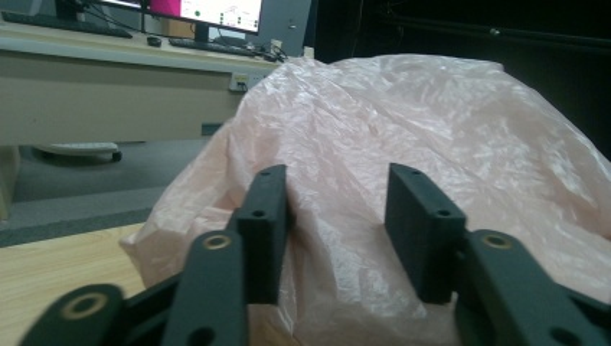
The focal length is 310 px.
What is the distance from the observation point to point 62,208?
1.408 metres

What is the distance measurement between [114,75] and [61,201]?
666 millimetres

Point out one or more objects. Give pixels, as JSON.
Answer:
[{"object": "pink bag", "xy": [431, 114]}]

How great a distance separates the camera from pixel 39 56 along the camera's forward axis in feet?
3.665

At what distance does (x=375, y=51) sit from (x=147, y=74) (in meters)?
1.032

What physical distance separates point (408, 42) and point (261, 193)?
147.9 centimetres

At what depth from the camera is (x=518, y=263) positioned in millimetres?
63

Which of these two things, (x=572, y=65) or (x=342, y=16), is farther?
(x=342, y=16)

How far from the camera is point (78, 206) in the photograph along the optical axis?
1435 millimetres

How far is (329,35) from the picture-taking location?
1.418 m

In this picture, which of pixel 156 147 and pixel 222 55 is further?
pixel 156 147

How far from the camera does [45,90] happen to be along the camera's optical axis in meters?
1.172

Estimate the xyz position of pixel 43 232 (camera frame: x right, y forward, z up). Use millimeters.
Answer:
(-1054, 1249, -244)

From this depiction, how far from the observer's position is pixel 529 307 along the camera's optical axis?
0.052 m

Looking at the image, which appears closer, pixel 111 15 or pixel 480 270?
pixel 480 270

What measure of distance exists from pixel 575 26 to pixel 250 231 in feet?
4.034

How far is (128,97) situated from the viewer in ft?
4.368

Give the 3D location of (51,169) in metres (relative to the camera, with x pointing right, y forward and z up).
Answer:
(-1.362, 1.660, 0.016)
